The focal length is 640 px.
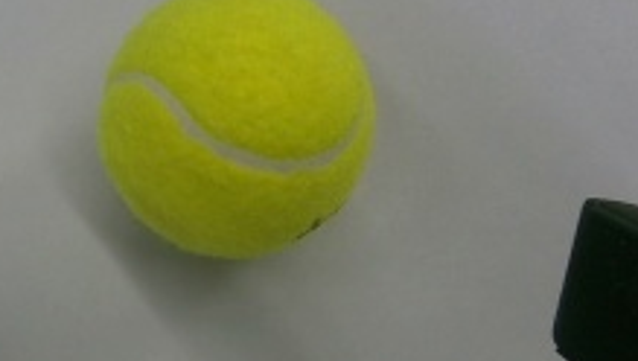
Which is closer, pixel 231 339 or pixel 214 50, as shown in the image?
pixel 214 50

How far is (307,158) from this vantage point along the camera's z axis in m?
0.13

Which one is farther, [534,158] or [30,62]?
[534,158]

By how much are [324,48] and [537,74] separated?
0.11m

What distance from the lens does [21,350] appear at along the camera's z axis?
155 mm

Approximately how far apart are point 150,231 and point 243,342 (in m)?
0.04

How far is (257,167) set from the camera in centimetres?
13.0

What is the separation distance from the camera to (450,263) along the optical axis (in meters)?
0.19

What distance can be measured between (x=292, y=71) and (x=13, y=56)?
106 millimetres

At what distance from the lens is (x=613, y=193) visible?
213mm

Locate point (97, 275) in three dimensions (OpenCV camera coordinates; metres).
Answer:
(-0.061, 0.026, 0.168)

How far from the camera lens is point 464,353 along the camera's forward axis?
18.3 cm

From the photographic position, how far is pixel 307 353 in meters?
0.17

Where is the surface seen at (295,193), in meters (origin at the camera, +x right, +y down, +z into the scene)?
(-0.005, 0.003, 0.136)

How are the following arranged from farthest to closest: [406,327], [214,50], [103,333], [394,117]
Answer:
1. [394,117]
2. [406,327]
3. [103,333]
4. [214,50]

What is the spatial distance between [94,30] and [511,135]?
0.14m

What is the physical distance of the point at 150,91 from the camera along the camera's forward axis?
0.13 meters

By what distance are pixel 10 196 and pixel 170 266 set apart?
51 millimetres

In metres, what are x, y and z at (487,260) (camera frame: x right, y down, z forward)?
(0.048, 0.024, 0.196)

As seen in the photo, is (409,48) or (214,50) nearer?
(214,50)

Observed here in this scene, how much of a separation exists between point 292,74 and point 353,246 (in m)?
0.07

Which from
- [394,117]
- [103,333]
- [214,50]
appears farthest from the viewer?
[394,117]

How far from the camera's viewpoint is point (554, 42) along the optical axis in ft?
0.76
